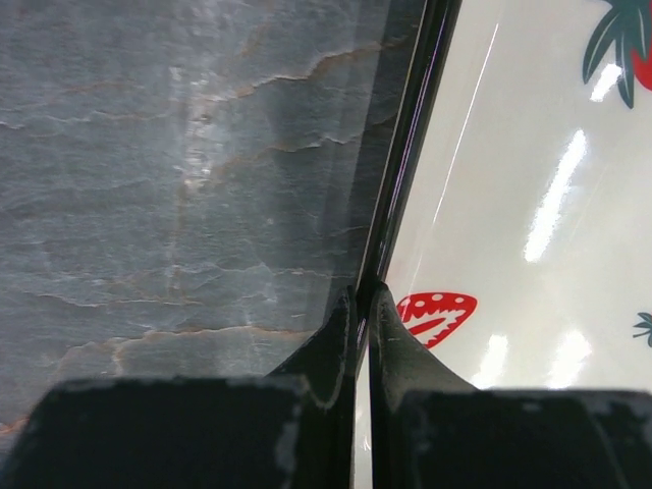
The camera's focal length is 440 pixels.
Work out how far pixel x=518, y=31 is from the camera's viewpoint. 117 millimeters.
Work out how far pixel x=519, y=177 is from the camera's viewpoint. 140 millimeters.
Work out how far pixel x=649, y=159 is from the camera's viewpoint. 141 millimeters.
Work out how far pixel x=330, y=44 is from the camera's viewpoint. 120 millimeters.
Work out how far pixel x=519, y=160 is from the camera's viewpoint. 137 millimeters.
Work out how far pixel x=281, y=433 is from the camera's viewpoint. 32 millimeters.
